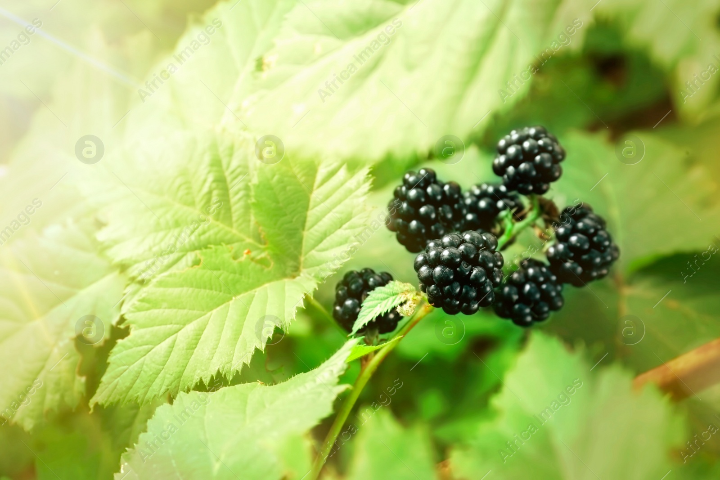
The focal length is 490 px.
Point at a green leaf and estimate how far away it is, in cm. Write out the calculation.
Pixel: (222, 260)
Edge pixels: (92, 401), (315, 163)
Size in pixels = √((315 - 92)² + (401 - 163)²) = 326 px
True size ≈ 8.8 cm
Depth = focal length · true size / size in pixels = 490 · 8.8 / 326 = 13.2 cm
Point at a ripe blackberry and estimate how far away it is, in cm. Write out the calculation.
Pixel: (460, 271)
Edge pixels: (424, 291), (497, 247)
Size in pixels = √((497 - 424)² + (291 - 247)²) = 85 px
True size ≈ 1.9 cm
Depth = focal length · true size / size in pixels = 490 · 1.9 / 85 = 11.0 cm
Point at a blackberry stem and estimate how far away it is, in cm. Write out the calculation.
Pixel: (519, 224)
Edge pixels: (497, 248), (539, 201)
Size in pixels = √((539 - 497)² + (248 - 201)²) = 63 px
True size ≈ 1.6 cm
Depth = focal length · true size / size in pixels = 490 · 1.6 / 63 = 12.4 cm
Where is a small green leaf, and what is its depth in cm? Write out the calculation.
Pixel: (386, 302)
Edge pixels: (353, 325), (414, 286)
Size in pixels = √((414 - 353)² + (325 - 286)²) = 72 px
True size ≈ 1.6 cm
Depth = focal length · true size / size in pixels = 490 · 1.6 / 72 = 10.9 cm
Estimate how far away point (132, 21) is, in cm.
18.7
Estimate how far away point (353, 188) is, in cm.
13.2
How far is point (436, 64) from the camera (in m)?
0.14
